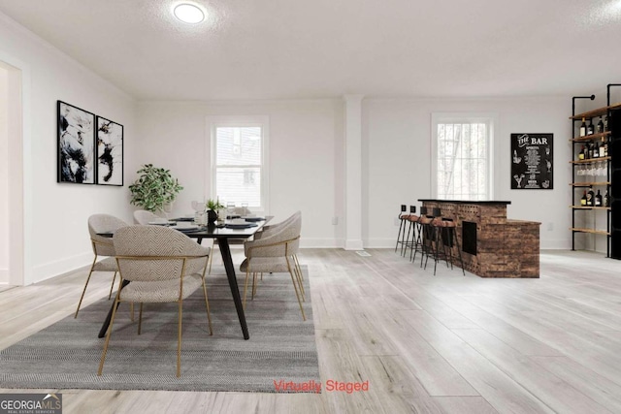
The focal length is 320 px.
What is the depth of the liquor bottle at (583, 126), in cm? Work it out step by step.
Endpoints: (582, 117), (582, 136)
Actual size ≈ 35.8 cm
Apparent size = 136 - 117 = 19 px
Depth = focal length · actual size / apparent size = 320 · 35.8 / 19 = 602.9 cm
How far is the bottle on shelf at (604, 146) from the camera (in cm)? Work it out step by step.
Endpoints: (603, 137), (603, 157)
Actual size ≈ 35.2 cm
Apparent size = 157 - 137 = 20 px
Depth = focal length · actual size / apparent size = 320 · 35.2 / 20 = 563.2 cm
